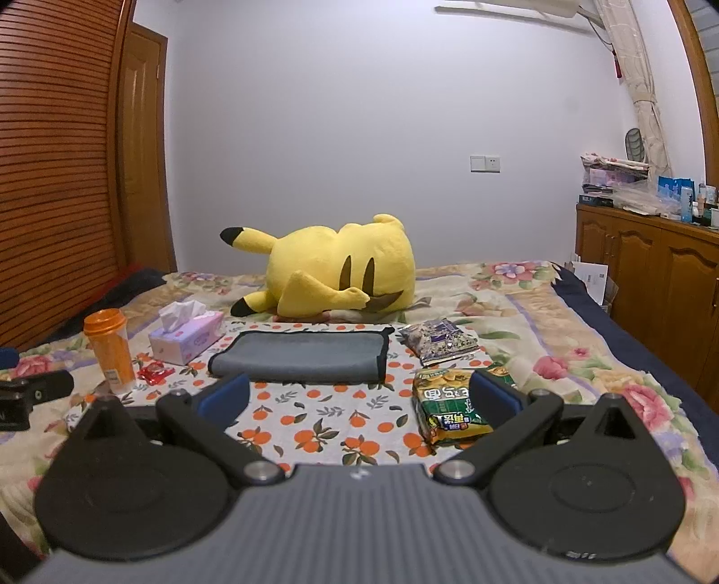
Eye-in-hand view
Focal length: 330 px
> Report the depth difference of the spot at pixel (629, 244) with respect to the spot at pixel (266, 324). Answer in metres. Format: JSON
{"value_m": 0.379}
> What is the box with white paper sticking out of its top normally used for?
It is used to hold and dispense tissues.
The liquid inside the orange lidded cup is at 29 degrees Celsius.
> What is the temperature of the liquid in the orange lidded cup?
29 degrees Celsius
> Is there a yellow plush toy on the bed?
Yes, there is.
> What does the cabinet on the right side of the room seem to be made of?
The cabinet seems to be made of wood.
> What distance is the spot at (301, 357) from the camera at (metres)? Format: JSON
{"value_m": 0.560}
